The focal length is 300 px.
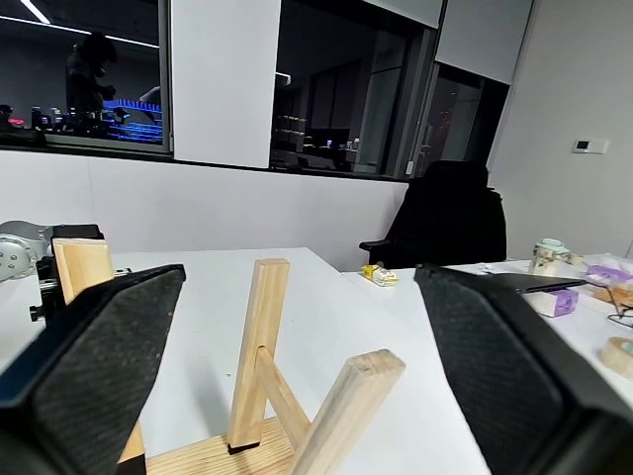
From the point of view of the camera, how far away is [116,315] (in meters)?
0.067

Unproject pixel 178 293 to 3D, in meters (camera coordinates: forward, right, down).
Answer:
(0.095, -0.041, 0.012)

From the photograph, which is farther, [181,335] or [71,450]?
[181,335]

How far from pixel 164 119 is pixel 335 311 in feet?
4.305

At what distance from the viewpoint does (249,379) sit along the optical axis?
32.2 centimetres

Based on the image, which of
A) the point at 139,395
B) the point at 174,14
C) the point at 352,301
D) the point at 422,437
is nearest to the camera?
the point at 139,395

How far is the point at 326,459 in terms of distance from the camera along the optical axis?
0.194 m

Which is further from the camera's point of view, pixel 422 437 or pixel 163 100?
pixel 163 100

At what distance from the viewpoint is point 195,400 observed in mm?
431

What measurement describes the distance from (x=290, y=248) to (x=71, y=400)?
40.03 inches

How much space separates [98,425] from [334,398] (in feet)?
0.475

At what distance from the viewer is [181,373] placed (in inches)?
18.68

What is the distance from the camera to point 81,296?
6.8 cm

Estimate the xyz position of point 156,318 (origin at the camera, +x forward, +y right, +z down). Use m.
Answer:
(0.081, -0.041, 0.017)

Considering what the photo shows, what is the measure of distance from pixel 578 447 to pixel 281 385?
269 mm

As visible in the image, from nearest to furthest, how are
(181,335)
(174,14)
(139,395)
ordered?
(139,395), (181,335), (174,14)

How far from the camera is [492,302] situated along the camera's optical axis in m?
0.066

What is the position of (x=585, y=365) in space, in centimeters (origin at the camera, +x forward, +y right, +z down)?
(5.2, 4.8, 1.9)

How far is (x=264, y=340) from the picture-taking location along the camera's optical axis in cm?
32.5

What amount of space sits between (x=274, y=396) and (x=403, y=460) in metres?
0.221

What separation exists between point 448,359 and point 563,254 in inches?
48.10

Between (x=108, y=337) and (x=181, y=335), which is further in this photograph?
(x=181, y=335)

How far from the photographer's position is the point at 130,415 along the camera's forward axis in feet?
0.232
